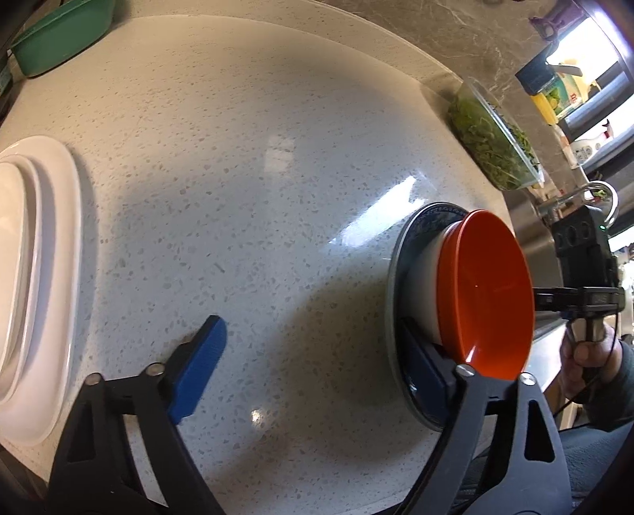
Camera-to-spot at (379,82) range?
278mm
Where along the depth axis is the spot at (487,130), counting from the camera?
264mm
Check whether the distance from the camera to the spot at (482,196) is below 200mm. (yes/no)
no
